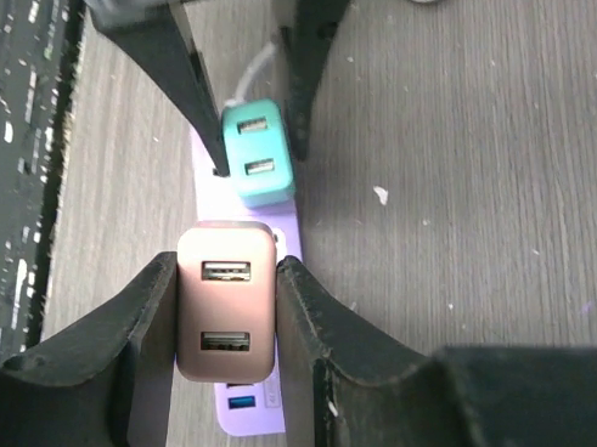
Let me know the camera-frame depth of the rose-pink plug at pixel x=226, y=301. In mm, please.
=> 132 millimeters
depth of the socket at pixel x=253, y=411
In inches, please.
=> 9.8 inches
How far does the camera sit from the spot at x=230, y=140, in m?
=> 0.223 meters
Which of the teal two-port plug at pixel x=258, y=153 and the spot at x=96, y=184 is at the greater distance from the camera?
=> The spot at x=96, y=184
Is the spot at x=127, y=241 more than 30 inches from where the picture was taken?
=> No
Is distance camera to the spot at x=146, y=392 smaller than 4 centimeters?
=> No
